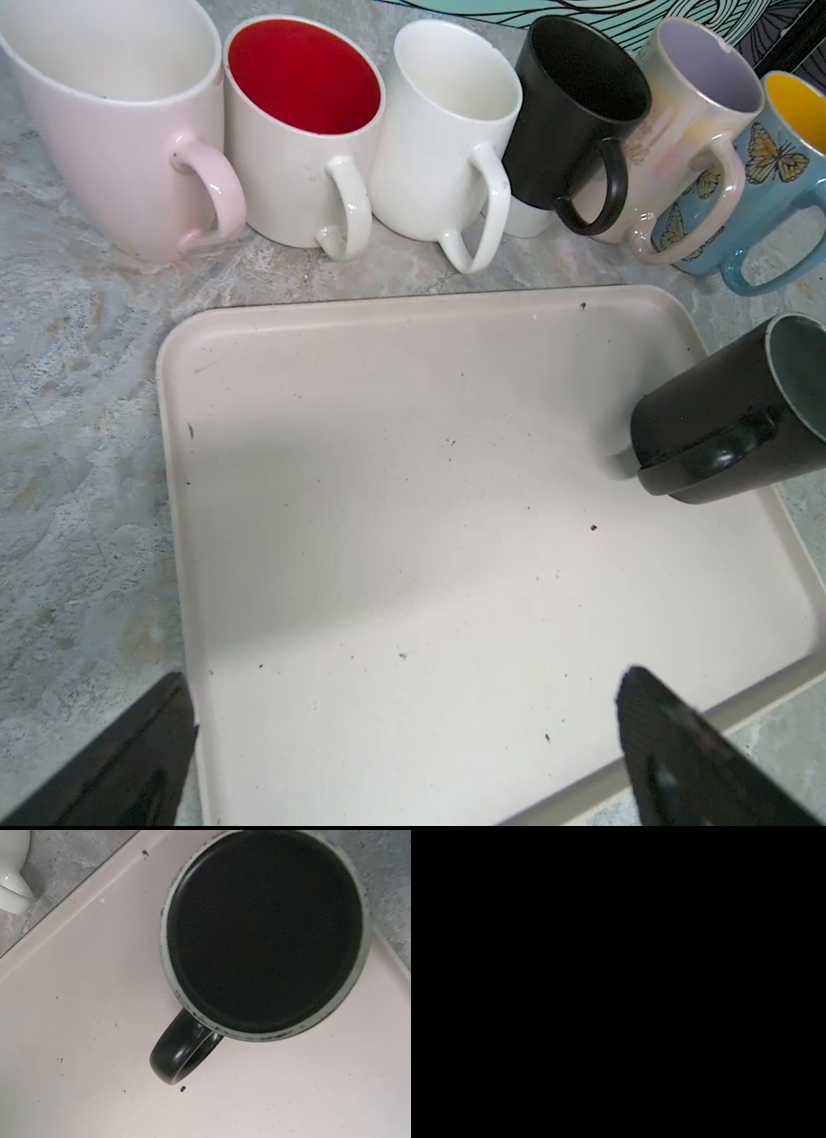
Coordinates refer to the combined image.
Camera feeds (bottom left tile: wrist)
> How wide should I open the fingers to get around the black mug @ [261, 930]? Give it in cm. Just the number.
7.7
